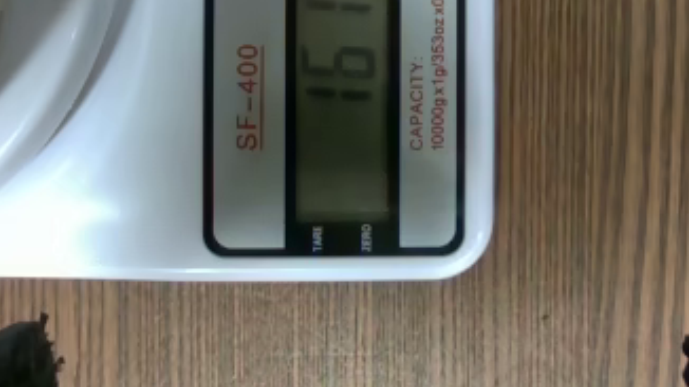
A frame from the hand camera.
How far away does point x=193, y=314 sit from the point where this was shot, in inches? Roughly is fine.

7 in.

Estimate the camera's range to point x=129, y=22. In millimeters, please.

145 mm.

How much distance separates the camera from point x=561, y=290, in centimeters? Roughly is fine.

16 cm.

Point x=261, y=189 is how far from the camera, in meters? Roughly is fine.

0.15 m.

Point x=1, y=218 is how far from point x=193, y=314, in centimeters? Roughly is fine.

5 cm.

